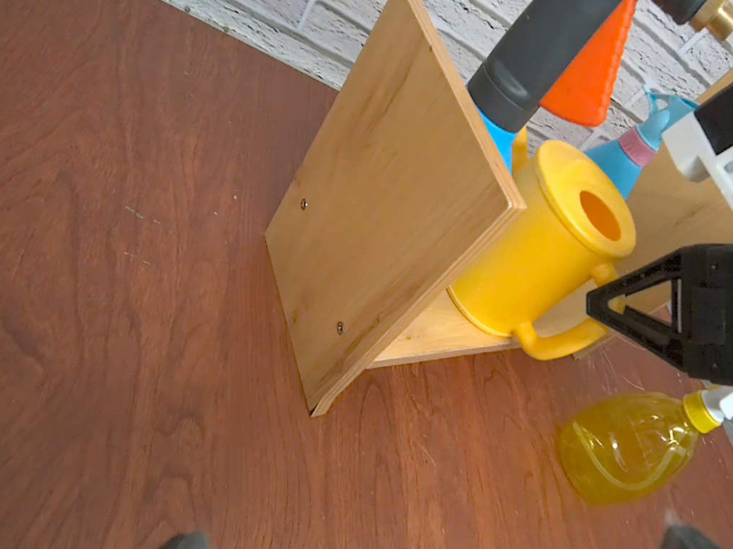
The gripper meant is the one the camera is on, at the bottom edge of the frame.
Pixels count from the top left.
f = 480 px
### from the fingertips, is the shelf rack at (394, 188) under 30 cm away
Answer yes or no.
yes

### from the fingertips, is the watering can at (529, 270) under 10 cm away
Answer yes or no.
no

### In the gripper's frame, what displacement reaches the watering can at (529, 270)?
6.4 cm to the right, 6.5 cm down, 24.5 cm forward

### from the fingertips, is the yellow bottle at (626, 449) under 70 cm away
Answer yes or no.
yes

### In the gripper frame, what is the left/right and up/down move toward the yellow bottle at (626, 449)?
16.7 cm to the right, 23.6 cm down

